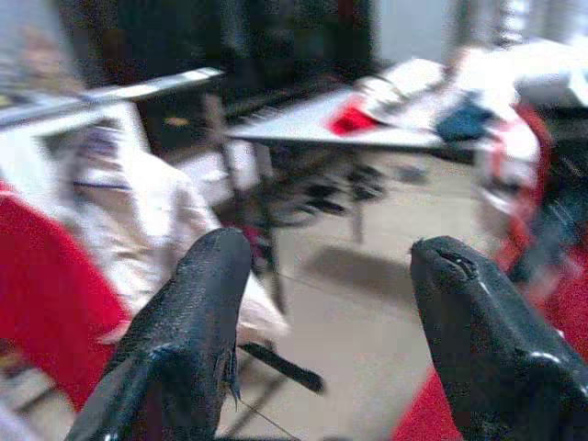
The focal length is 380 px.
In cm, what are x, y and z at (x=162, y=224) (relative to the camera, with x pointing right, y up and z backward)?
(-25.9, 0.0, -71.2)

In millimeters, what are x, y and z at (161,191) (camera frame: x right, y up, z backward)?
(-260, 63, -709)

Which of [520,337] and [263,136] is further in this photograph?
[263,136]

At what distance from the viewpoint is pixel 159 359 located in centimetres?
5.7

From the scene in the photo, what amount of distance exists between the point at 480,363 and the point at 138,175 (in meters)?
0.725

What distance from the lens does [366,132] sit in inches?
36.26

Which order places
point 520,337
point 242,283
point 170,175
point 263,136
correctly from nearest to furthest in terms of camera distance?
point 520,337 < point 242,283 < point 170,175 < point 263,136

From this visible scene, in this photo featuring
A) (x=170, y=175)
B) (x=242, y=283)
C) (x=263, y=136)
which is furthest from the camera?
(x=263, y=136)

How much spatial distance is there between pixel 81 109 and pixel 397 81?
0.683 metres

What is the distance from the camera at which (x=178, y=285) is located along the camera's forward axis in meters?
0.072

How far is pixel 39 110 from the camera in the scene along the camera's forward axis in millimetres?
664

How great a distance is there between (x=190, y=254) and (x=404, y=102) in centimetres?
88.7

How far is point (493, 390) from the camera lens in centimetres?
6.3

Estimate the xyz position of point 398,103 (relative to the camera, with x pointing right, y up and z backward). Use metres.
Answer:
(0.239, 0.289, -0.884)

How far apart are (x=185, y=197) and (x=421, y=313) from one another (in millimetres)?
698

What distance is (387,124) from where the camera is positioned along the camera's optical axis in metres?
0.933

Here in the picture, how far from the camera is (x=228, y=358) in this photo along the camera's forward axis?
0.070 meters

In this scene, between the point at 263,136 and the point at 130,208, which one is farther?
the point at 263,136

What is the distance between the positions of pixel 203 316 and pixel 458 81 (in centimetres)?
90.3

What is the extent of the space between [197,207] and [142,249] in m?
0.153

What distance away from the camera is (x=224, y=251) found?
85 millimetres

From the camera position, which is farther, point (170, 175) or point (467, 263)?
point (170, 175)

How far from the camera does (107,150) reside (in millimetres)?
717
